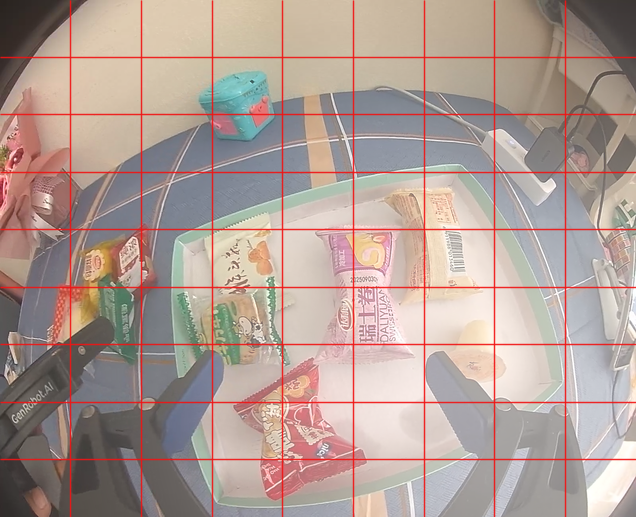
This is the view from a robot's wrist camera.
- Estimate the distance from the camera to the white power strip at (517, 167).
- The camera is 0.215 m from the white power strip at (517, 167).
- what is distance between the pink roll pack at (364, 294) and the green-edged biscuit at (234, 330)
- About 0.092 m apart.
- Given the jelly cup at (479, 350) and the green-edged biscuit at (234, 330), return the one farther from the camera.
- It's the green-edged biscuit.
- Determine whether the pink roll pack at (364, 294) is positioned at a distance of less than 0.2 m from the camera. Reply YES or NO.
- YES
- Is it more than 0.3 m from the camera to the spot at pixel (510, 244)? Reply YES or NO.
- NO
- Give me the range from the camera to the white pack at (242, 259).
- 0.192 m, roughly.
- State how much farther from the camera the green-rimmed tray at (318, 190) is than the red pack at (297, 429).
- The green-rimmed tray at (318, 190) is 0.081 m farther back.
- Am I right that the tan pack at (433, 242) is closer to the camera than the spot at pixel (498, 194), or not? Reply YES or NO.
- YES
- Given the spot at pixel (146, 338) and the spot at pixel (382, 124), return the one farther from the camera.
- The spot at pixel (382, 124) is deeper.
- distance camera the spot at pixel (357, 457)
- I'd estimate 0.110 m.
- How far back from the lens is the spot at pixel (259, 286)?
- I'd say 0.180 m.
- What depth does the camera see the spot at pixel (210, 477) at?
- 0.128 m.
